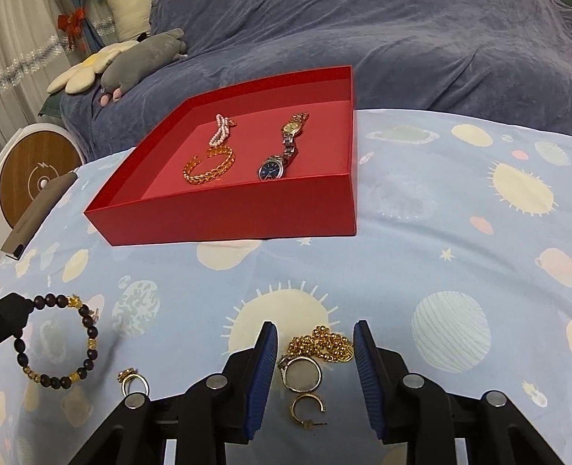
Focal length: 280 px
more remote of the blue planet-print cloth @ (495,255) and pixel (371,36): pixel (371,36)
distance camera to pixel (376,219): 18.6 cm
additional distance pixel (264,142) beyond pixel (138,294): 10.3 cm
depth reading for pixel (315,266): 17.5 cm
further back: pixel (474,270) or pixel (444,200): pixel (444,200)
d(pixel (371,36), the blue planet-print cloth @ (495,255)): 75.3 cm
